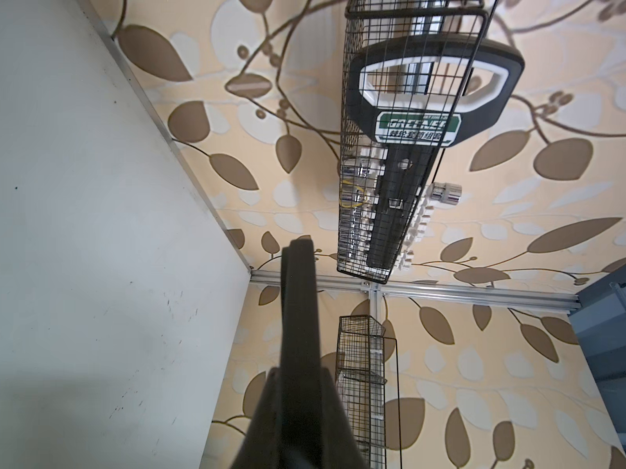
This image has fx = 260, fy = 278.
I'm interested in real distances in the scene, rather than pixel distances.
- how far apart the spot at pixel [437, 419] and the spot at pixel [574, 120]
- 64.1 cm.
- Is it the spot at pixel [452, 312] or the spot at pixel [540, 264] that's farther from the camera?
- The spot at pixel [452, 312].
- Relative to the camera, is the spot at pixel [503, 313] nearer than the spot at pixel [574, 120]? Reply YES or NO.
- NO.
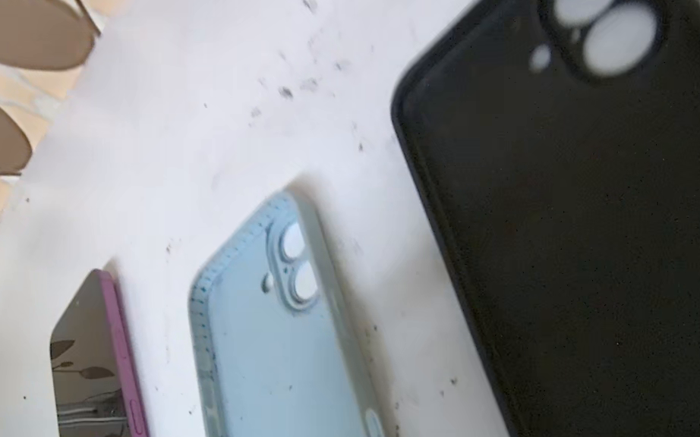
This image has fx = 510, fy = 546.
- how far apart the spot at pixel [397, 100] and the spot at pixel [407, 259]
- 4.9 cm.
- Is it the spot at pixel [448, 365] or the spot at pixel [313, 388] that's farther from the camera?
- The spot at pixel [313, 388].
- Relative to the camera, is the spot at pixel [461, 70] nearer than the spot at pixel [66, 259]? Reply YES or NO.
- YES.
